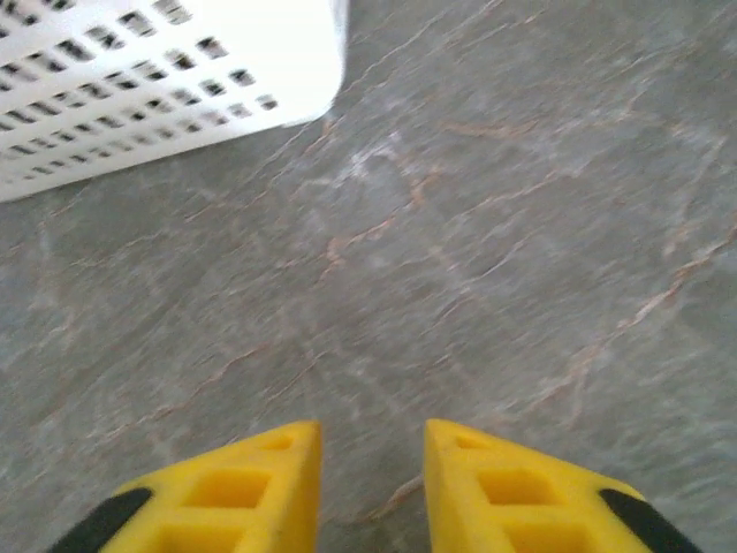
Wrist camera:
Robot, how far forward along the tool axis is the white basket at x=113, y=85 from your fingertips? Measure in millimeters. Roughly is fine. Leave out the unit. 70
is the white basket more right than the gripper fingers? no
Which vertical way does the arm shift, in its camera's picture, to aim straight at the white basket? up
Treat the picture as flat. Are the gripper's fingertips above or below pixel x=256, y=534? above
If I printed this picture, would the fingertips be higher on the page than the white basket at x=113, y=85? no
